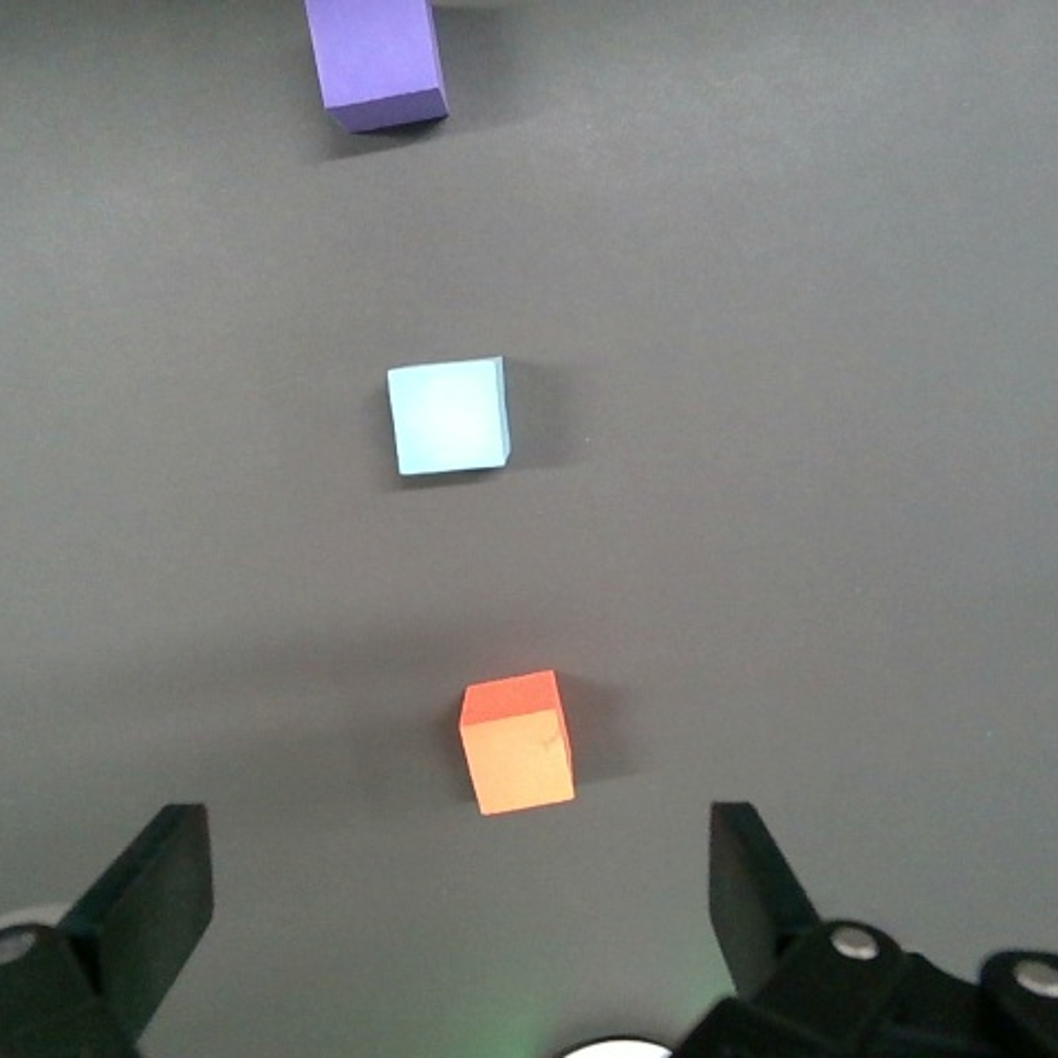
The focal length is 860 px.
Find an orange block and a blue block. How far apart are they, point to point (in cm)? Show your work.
Orange block: at (510, 717), depth ≈ 52.0 cm
Blue block: at (446, 406), depth ≈ 47.4 cm
Difference across the image ≈ 18.6 cm
Depth difference = 52.0 - 47.4 = 4.6 cm
Distance = √(difference across the image² + depth difference²) = √(18.6² + 4.6²) = 19.2 cm
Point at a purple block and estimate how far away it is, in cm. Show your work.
Pixel: (373, 45)
Edge pixels: (318, 69), (438, 49)
Apparent span = √((438 - 318)² + (69 - 49)²) = 122 px
Physical span ≈ 6.3 cm
Distance from the camera = focal length × physical span / apparent span = 860 × 6.3 / 122 = 44.4 cm
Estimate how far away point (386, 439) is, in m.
0.54
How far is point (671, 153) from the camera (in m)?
0.50
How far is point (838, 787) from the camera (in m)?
0.58
